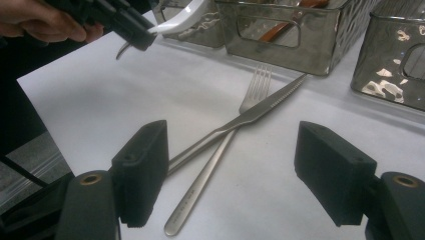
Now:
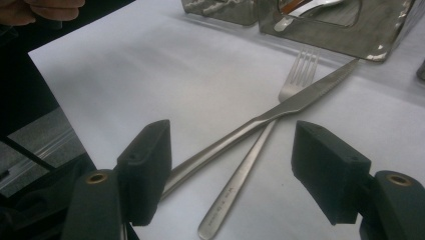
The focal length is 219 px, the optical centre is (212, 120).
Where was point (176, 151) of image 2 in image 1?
hidden
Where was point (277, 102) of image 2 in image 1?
[237, 114]
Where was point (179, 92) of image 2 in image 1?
[155, 109]
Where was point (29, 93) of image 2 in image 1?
[18, 117]
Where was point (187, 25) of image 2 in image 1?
[165, 49]
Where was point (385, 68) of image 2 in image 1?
[328, 81]
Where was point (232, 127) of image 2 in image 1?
[198, 138]
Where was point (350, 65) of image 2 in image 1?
[299, 80]
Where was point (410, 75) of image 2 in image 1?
[347, 86]
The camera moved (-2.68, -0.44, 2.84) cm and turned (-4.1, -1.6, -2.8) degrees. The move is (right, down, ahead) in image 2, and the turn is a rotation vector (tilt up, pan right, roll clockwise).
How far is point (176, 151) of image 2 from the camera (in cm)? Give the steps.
Same point in image 1: hidden, so can't triangulate
Depth by eye ~ 19.4 cm
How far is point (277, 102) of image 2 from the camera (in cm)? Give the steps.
Same point in image 1: (237, 114)
Lens distortion: small
Corrected for the turn = (237, 114) rotated by (4.1, 1.6, 2.8) degrees = (244, 100)
Parallax in x = 244 - 277 = -33 px
Pixels from centre = 244 - 212 = 32 px
Depth = (focal length * move right - pixels from centre * move ahead) / parallax = (219 * (-2.68) - 32 * 2.84) / (-33) = (-586.92 - 90.88) / (-33) = -677.8 / (-33) = 20.5 cm
